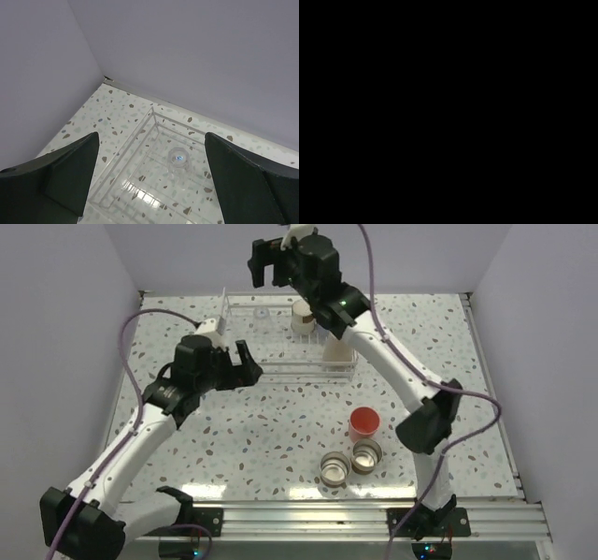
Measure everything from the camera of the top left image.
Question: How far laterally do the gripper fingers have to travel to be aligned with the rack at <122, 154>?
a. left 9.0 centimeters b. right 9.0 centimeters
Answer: a.

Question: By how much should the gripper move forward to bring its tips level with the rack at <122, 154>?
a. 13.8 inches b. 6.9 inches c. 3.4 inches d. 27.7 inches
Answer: b.

